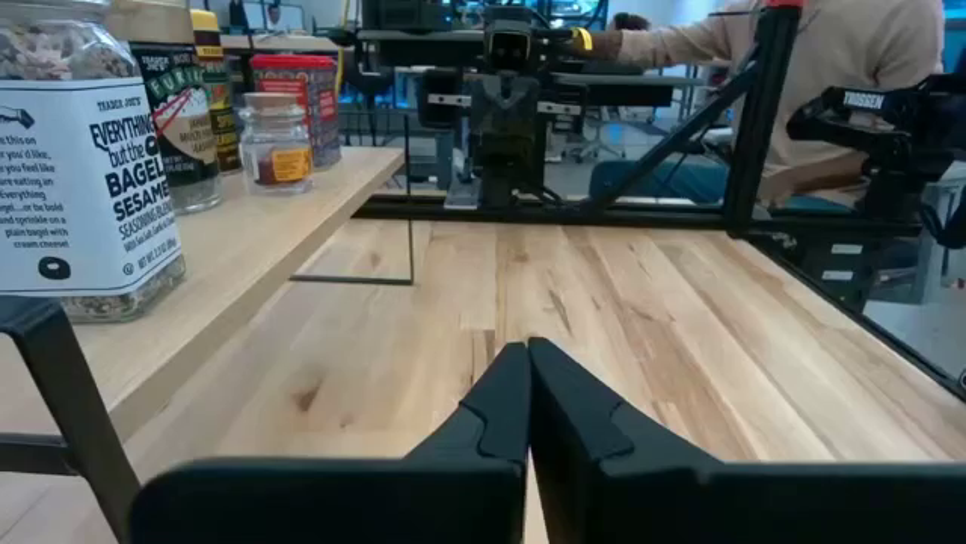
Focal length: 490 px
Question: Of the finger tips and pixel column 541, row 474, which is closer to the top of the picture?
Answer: the finger tips

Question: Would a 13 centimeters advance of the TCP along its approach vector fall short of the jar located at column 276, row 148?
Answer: yes

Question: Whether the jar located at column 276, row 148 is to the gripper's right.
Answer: no

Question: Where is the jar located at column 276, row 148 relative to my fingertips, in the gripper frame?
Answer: left by 14.2 centimeters; up by 2.7 centimeters; forward by 21.5 centimeters

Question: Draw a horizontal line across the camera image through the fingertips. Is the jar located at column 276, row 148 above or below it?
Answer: above

